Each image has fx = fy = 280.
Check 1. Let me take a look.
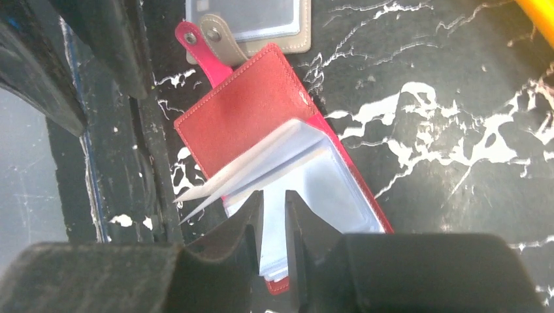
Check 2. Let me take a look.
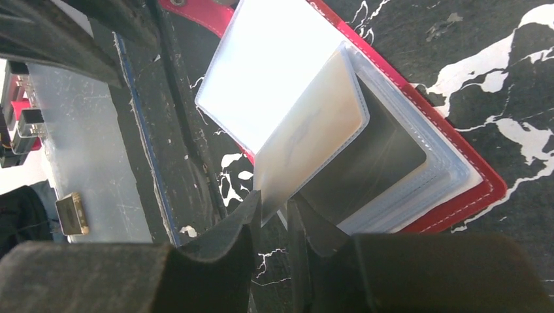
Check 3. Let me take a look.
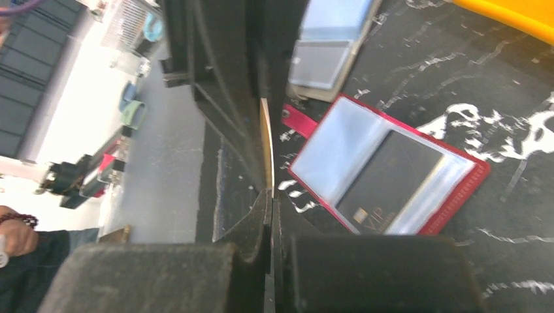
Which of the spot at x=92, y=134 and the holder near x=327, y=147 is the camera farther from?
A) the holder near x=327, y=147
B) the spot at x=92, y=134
B

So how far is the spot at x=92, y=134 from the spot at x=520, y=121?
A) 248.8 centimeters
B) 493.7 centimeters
A

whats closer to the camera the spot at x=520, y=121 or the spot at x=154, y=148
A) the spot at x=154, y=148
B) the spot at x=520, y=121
B

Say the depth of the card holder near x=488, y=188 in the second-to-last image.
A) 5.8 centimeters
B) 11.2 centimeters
B

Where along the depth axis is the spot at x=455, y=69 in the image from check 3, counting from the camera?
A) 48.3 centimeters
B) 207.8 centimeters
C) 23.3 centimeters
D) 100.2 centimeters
C

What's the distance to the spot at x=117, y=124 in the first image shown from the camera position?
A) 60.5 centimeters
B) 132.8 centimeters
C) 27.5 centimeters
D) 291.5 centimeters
C

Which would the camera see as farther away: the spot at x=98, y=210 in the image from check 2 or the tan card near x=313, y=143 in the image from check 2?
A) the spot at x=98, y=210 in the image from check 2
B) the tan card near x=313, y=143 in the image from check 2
A

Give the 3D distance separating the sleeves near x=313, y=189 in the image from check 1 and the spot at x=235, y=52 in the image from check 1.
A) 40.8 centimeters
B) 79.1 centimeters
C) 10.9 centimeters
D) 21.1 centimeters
C

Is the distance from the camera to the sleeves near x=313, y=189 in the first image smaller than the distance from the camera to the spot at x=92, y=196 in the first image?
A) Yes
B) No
A

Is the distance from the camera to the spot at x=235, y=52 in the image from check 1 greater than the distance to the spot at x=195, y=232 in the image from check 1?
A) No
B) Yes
A

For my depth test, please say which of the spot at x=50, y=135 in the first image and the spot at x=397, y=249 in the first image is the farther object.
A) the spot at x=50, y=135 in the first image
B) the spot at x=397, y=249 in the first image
A

